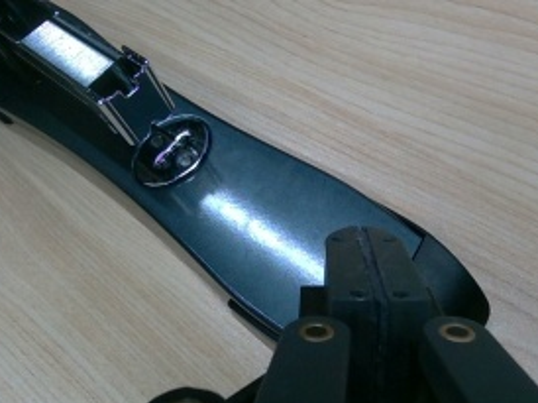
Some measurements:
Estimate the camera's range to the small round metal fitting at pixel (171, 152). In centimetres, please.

13.5cm

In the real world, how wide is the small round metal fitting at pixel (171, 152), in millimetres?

21mm

